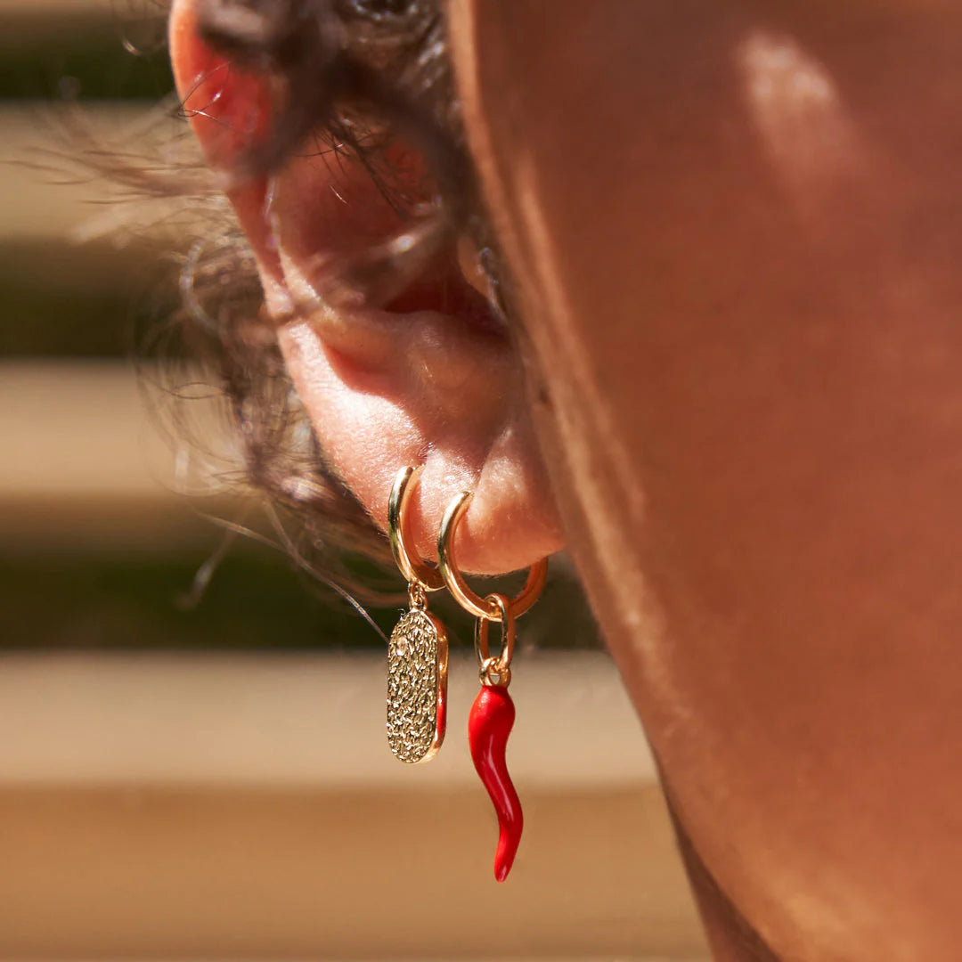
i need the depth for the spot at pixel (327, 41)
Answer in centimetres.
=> I'd say 13.6 cm.
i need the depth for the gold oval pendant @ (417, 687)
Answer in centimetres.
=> I'd say 16.0 cm.
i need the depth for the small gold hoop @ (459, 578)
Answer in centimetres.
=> I'd say 15.3 cm.
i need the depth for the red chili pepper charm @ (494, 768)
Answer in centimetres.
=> I'd say 15.4 cm.
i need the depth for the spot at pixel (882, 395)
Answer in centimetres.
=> I'd say 11.6 cm.
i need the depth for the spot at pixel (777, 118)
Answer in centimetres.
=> I'd say 11.6 cm.
